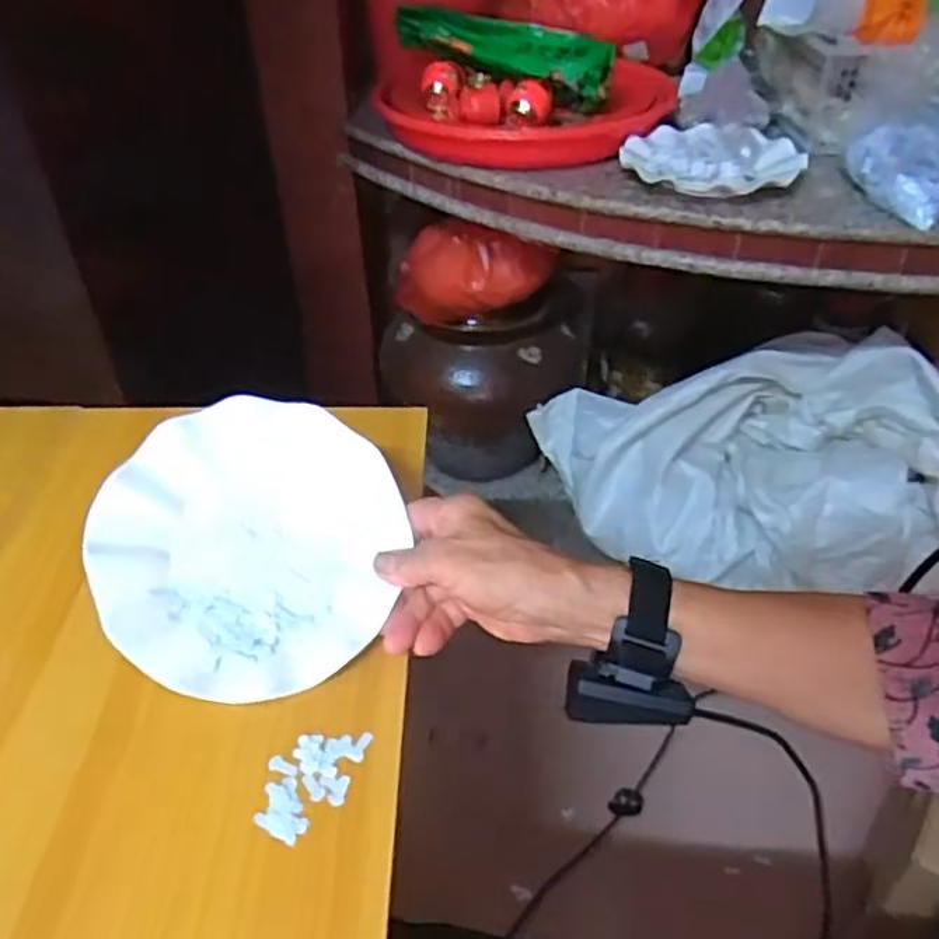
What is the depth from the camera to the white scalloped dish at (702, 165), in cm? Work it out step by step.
Opposite edges: (619, 160), (808, 160)
Actual size across the line of sight ≈ 20.1 cm
Size in the image = 808 - 619 = 189 px
Focal length ≈ 800 px
Distance from the camera = focal length * actual size / size in the image = 800 * 20.1 / 189 = 85.1 cm
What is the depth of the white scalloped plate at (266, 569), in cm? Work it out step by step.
Opposite edges: (81, 544), (412, 544)
Actual size across the line of sight ≈ 20.5 cm
Size in the image = 412 - 81 = 331 px
Distance from the camera = focal length * actual size / size in the image = 800 * 20.5 / 331 = 49.5 cm
